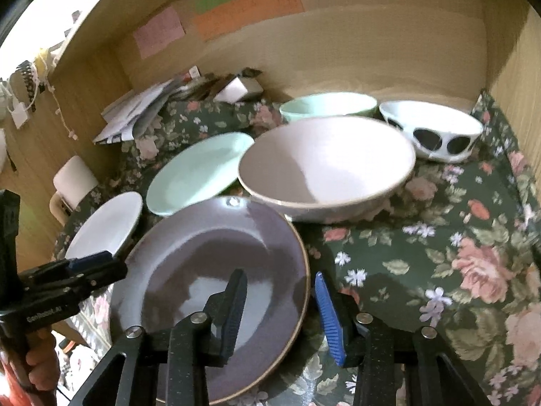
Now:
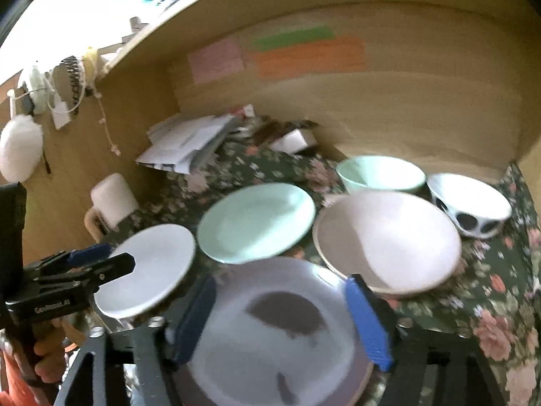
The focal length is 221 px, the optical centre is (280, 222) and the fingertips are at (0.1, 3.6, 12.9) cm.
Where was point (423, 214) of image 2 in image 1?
[369, 131]
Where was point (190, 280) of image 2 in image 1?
[136, 239]
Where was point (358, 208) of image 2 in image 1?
[294, 137]
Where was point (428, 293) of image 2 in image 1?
[384, 216]
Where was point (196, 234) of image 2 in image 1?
[145, 196]
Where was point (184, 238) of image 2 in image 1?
[133, 202]
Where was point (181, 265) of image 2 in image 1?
[128, 227]
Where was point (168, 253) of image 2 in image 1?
[119, 220]
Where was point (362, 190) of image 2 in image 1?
[300, 119]
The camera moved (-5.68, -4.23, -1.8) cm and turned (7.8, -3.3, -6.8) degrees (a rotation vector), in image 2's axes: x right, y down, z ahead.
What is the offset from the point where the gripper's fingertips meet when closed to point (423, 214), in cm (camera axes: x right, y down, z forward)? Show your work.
Same point in image 1: (369, 131)
Lens distortion: too large to triangulate
Depth by eye ≈ 22.7 cm
Right of the camera ≈ 17.3 cm
Down from the camera ≈ -1.0 cm
From the fingertips = (right, down, depth) - fingertips = (17.3, -1.0, 22.7) - (0.1, 3.6, 12.9) = (17.2, -4.6, 9.8) cm
Between the fingers? no
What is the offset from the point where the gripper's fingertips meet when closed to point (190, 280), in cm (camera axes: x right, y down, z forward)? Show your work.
Same point in image 1: (136, 239)
Lens distortion: too large to triangulate
Depth by eye ≈ 27.4 cm
Right of the camera ≈ -12.0 cm
Down from the camera ≈ 7.8 cm
From the fingertips = (right, down, depth) - fingertips = (-12.0, 7.8, 27.4) - (0.1, 3.6, 12.9) = (-12.1, 4.2, 14.5) cm
Between the fingers? no
